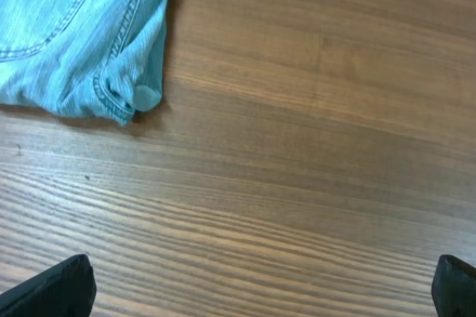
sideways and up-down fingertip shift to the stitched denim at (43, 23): 206 mm to the left, 35 mm up.
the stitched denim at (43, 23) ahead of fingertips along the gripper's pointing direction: 268 mm.
